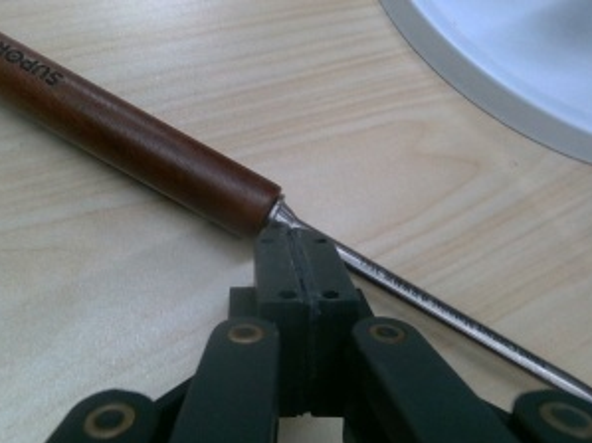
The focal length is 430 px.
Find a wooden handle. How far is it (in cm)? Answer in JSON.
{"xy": [82, 113], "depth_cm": 11.9}
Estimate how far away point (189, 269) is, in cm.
12.1
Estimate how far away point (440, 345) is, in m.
0.124
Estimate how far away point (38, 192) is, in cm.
12.4
